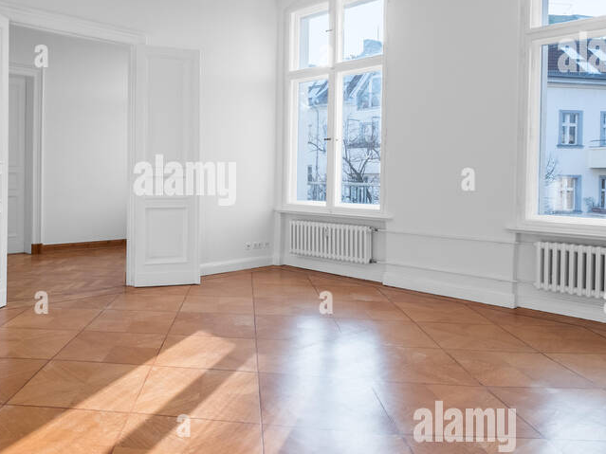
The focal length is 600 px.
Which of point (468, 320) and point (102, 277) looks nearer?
point (468, 320)

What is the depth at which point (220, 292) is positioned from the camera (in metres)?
5.64

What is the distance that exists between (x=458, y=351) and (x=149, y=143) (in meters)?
3.37

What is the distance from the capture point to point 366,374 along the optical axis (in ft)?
11.3

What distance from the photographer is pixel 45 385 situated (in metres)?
2.87

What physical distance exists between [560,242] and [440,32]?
220cm

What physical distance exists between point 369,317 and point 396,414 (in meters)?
2.01

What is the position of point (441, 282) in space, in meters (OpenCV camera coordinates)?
(1.25, 0.53, 6.04)

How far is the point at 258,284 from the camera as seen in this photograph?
20.1 ft

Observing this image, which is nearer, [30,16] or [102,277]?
[30,16]

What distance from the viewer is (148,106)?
18.6 feet

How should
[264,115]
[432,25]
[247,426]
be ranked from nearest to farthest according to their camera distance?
[247,426]
[432,25]
[264,115]

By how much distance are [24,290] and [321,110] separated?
12.8 feet

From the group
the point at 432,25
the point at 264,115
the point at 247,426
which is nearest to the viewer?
the point at 247,426

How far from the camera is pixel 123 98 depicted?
913 cm

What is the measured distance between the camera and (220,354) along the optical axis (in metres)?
3.65

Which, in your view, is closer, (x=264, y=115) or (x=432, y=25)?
(x=432, y=25)

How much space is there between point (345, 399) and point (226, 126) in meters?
4.35

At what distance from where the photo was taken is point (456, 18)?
19.3 ft

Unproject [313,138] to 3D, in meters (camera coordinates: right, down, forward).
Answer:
(0.08, -1.04, 7.17)

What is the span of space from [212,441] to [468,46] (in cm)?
461

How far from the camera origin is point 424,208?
6.15 metres

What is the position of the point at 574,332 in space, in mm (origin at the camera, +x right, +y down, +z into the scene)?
(1899, 760, 4801)
